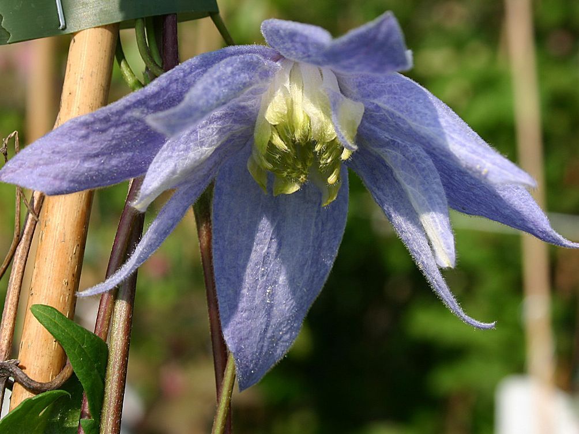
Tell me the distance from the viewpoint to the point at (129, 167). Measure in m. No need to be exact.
about 0.15 meters
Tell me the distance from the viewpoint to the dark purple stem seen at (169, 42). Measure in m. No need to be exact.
about 0.16 meters
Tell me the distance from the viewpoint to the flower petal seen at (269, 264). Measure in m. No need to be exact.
about 0.16 meters
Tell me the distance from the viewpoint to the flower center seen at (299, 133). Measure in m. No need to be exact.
about 0.15 meters
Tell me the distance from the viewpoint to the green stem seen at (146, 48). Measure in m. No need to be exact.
about 0.16 meters
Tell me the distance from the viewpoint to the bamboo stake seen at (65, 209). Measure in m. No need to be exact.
about 0.15 meters
